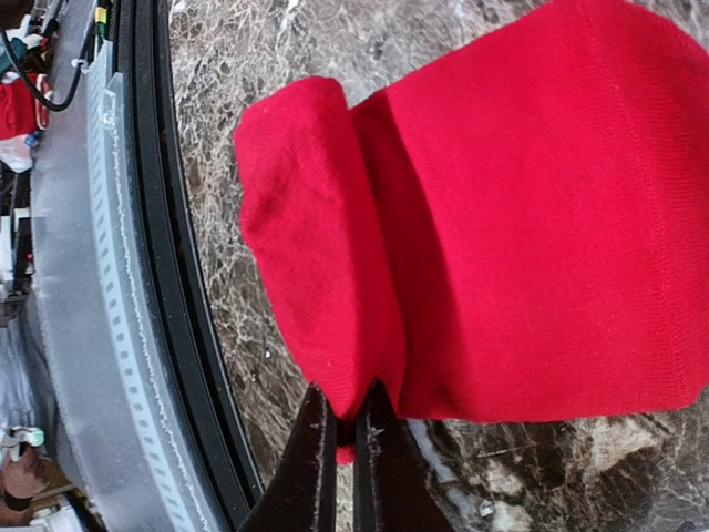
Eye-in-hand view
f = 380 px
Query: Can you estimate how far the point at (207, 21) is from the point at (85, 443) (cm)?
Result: 45.0 centimetres
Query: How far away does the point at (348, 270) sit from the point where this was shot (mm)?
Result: 68 millimetres
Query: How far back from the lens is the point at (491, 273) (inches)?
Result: 2.7 inches
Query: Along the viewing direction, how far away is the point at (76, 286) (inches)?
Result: 10.5 inches
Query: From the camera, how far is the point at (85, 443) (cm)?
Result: 34.4 centimetres
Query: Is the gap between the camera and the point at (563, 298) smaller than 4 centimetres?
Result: no
